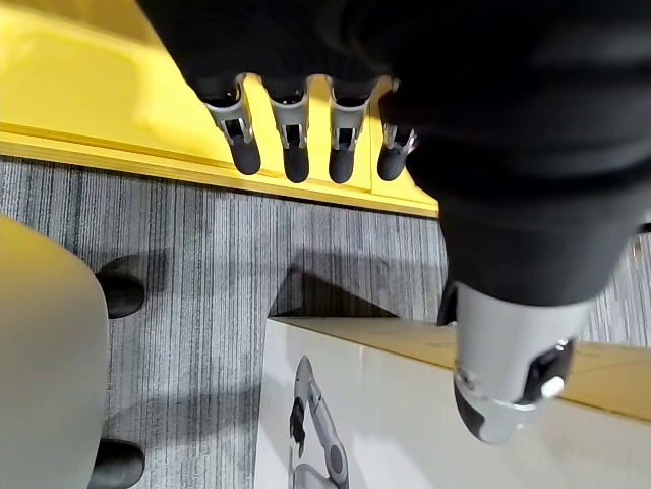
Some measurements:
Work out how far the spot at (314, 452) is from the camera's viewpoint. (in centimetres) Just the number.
32.9
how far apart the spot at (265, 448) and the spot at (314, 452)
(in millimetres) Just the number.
193
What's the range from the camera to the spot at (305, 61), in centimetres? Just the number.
6.5
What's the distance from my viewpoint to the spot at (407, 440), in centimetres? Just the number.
22.3
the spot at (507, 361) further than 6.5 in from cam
no
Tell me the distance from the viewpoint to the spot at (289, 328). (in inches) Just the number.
17.4
